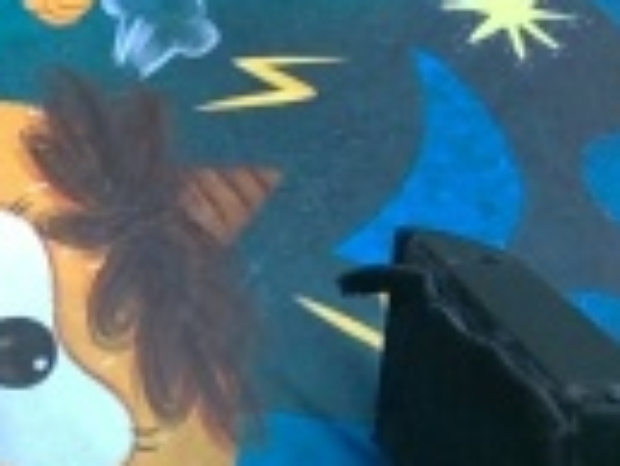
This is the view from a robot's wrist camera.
the surface at (483, 50) z distance from camera: 14.6 centimetres.
the surface at (31, 127) distance to camera: 12.6 centimetres.
the surface at (483, 50) ↔ the surface at (132, 16) distance: 4.7 centimetres.
distance from the surface at (88, 223) to the surface at (136, 233): 0.6 centimetres.
lens-to-surface at (410, 112) distance: 13.8 centimetres.
